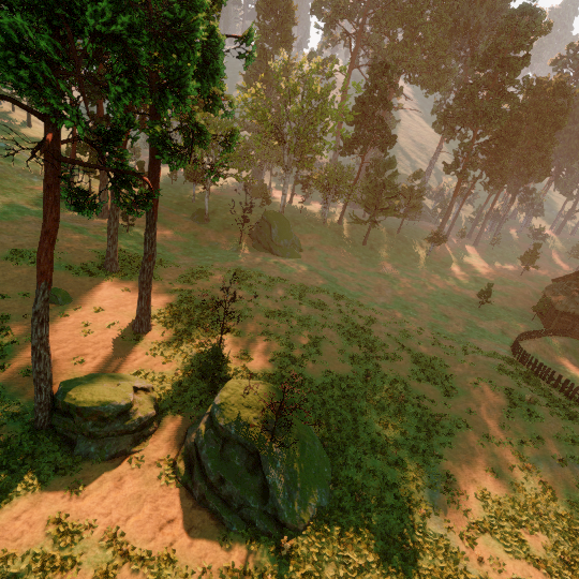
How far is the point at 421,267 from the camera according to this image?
57.6 meters

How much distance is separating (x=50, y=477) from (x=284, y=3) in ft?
261

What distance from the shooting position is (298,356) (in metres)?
26.7

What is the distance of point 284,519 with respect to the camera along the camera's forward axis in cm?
1479

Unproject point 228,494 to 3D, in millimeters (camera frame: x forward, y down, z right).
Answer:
(14832, 9145, -2714)

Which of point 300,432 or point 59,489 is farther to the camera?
point 300,432

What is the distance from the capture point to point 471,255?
2719 inches

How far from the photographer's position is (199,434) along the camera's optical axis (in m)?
16.1

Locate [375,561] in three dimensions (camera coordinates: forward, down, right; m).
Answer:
(14.67, 11.79, 3.71)

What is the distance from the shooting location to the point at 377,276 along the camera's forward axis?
163ft

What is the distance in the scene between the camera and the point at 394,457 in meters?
20.0

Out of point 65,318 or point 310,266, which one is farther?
point 310,266

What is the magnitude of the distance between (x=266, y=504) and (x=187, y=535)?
11.5ft

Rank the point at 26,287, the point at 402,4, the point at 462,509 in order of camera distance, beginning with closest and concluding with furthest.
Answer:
the point at 462,509
the point at 26,287
the point at 402,4

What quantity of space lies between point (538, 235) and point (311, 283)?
2430 inches

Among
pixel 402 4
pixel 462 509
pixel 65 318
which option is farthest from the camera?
pixel 402 4

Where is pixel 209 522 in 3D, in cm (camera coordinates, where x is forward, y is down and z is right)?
(1436, 1010, -347)

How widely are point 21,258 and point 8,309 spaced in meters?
7.25

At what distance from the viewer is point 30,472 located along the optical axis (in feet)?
46.1

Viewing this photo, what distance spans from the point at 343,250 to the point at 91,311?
1536 inches

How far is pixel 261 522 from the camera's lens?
14.6 meters

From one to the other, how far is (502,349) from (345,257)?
2430cm
